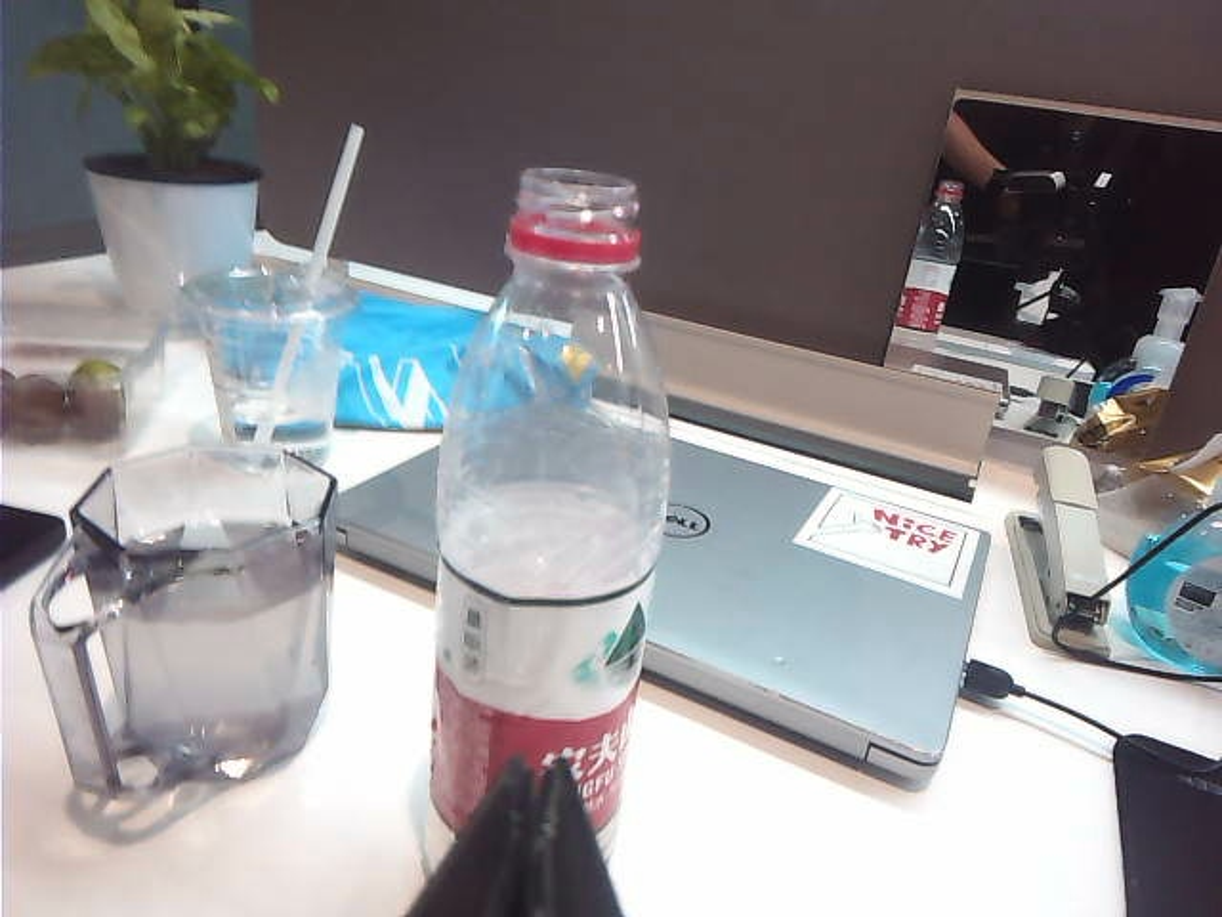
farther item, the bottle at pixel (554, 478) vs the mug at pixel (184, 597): The mug.
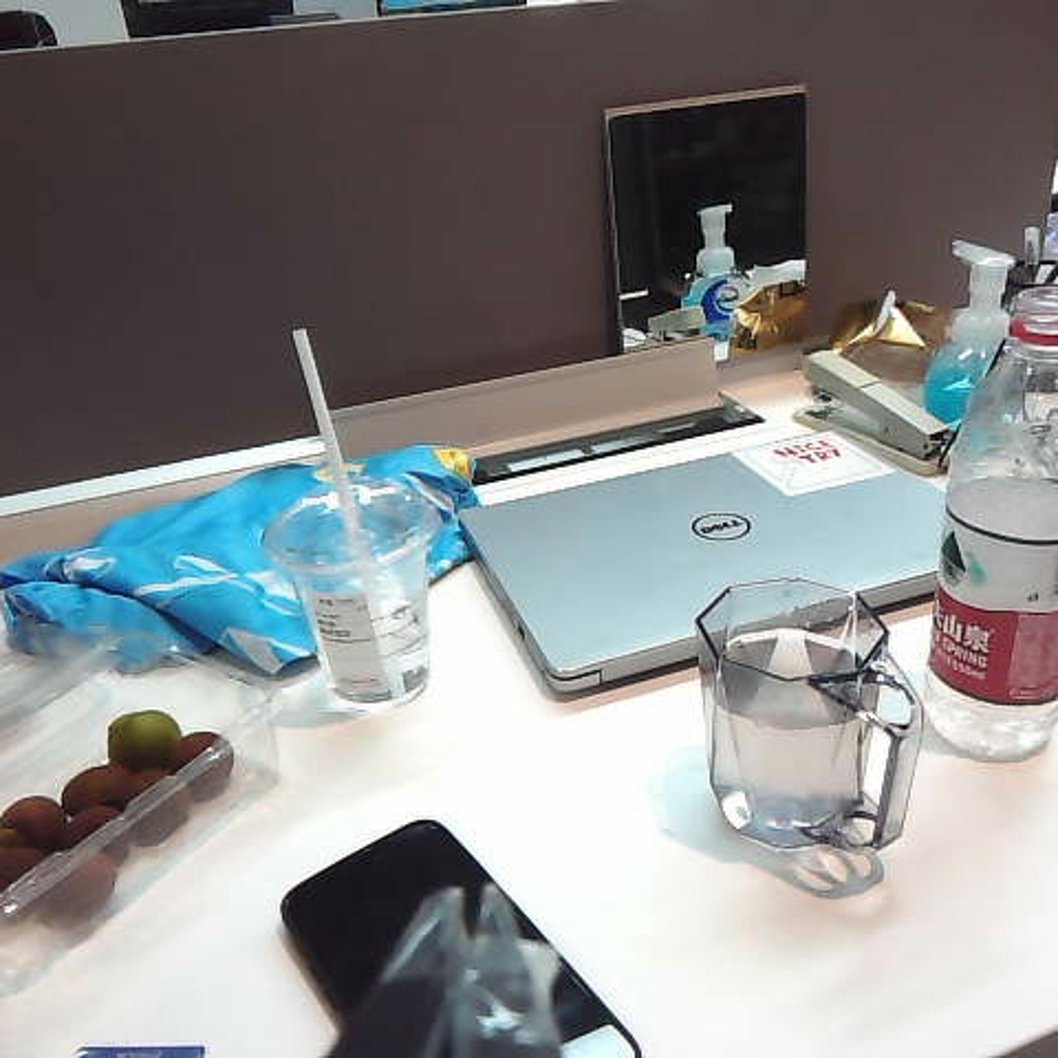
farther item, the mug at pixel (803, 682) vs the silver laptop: The silver laptop.
